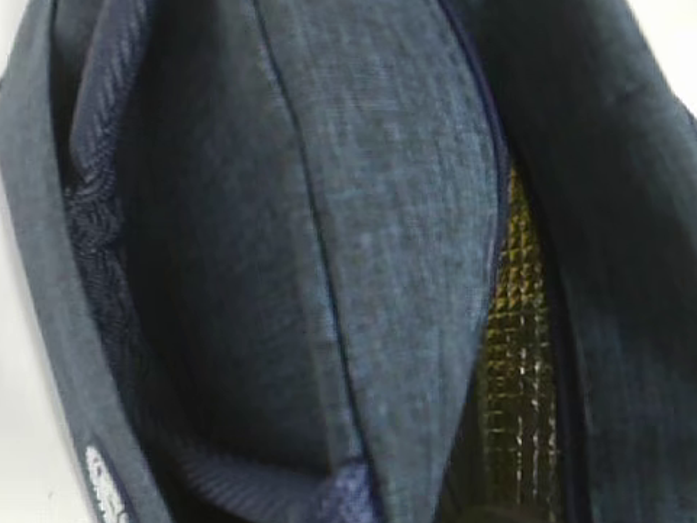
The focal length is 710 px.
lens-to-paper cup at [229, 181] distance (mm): No paper cup visible
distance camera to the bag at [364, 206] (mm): 104
